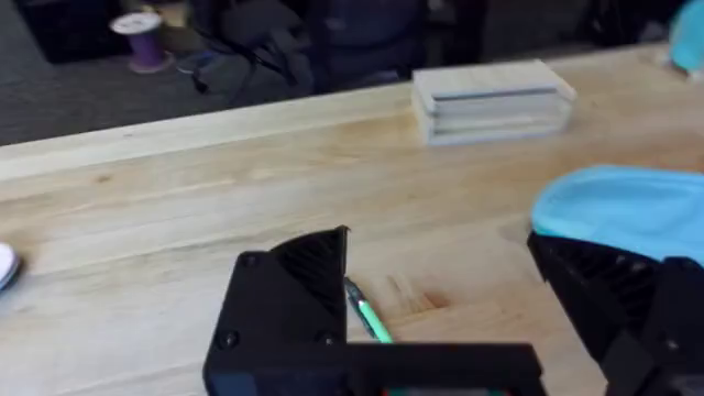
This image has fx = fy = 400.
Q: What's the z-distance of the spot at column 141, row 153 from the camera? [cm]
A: 55.3 centimeters.
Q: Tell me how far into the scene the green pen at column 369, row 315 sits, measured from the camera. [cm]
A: 35.9 centimeters.
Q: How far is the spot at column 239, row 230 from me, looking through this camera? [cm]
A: 44.5 centimeters.
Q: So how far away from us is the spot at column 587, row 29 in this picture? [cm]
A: 212.2 centimeters.
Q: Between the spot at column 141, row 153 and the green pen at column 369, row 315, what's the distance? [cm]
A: 39.9 centimeters.
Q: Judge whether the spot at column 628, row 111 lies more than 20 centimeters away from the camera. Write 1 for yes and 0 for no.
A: 1
